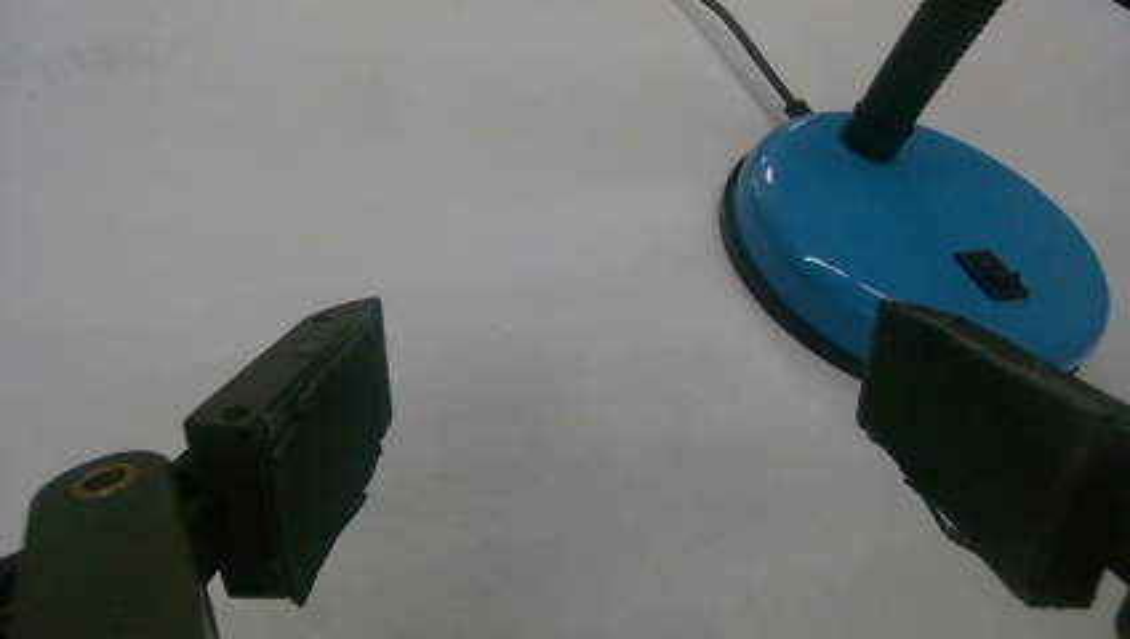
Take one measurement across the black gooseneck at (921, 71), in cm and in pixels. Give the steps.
Physical span: about 2.1 cm
Endpoints: (893, 51), (941, 85)
Apparent span = sqrt((941 - 893)^2 + (85 - 51)^2) = 59 px
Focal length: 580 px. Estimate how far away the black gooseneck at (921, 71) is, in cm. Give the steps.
Depth = focal length * physical span / apparent span = 580 * 2.1 / 59 = 20.6 cm
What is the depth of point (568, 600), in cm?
13.8
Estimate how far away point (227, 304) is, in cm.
17.5
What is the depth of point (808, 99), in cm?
30.8
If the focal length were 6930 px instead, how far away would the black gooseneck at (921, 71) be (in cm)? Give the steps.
Depth = focal length * physical span / apparent span = 6930 * 2.1 / 59 = 246.7 cm
